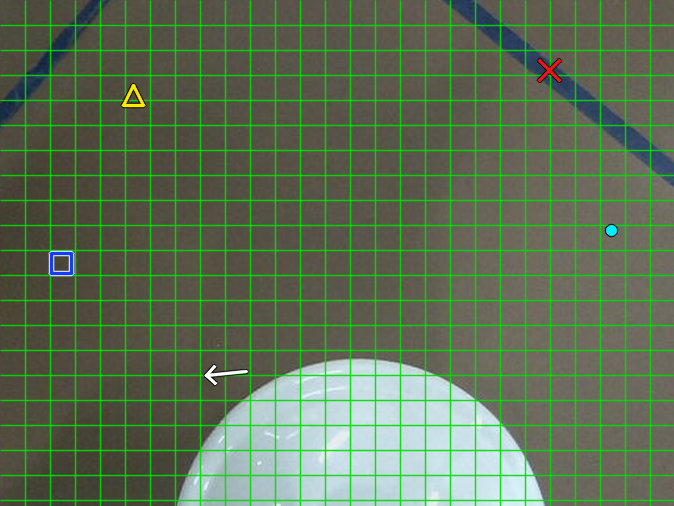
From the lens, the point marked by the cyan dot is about 296 mm away.
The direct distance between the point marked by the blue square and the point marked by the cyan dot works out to 264 mm.
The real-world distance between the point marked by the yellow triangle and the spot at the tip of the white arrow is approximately 142 mm.
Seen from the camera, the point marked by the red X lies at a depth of 305 mm.
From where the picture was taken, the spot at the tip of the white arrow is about 293 mm away.
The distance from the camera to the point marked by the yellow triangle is 306 mm.
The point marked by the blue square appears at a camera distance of 299 mm.
